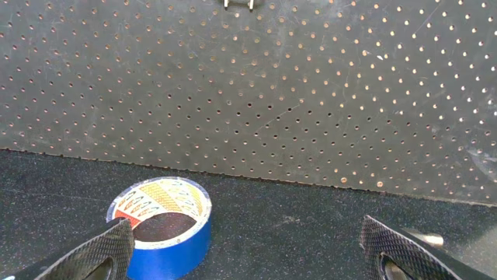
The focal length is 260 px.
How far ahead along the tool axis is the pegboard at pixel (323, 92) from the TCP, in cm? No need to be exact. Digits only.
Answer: 24
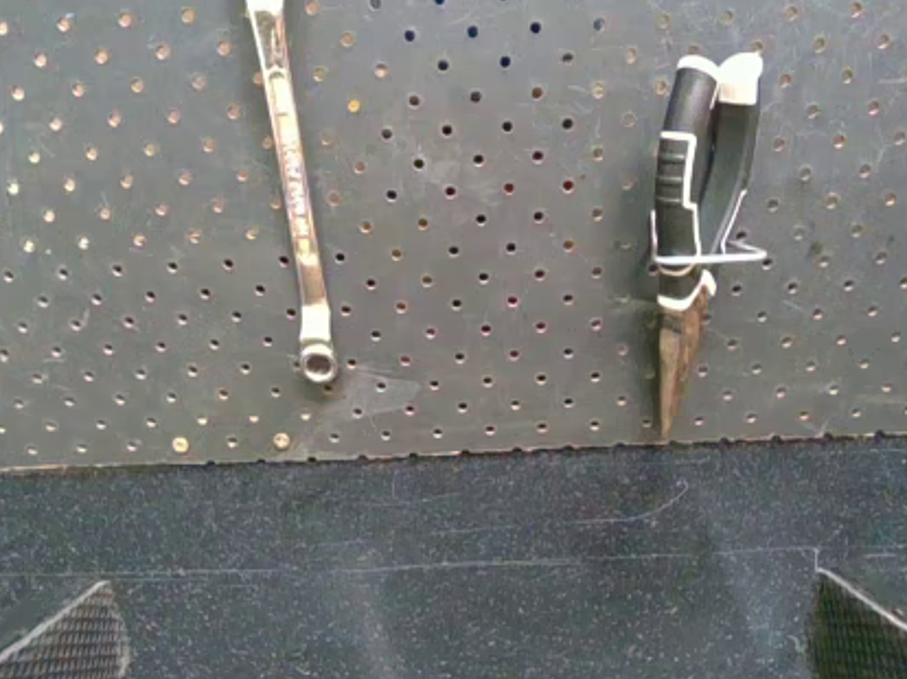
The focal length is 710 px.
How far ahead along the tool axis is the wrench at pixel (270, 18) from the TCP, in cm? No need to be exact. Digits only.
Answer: 24
